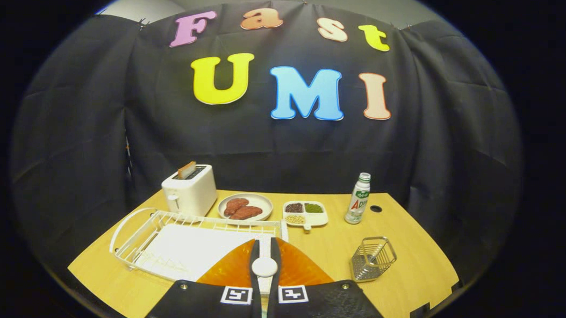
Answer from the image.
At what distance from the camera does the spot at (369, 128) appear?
85.4cm from the camera.

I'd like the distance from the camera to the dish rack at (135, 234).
Roughly 29.4cm from the viewpoint.

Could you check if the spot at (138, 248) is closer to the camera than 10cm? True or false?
false

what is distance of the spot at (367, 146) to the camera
About 87.2cm from the camera.

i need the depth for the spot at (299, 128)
83.3cm.

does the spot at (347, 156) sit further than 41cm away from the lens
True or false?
true

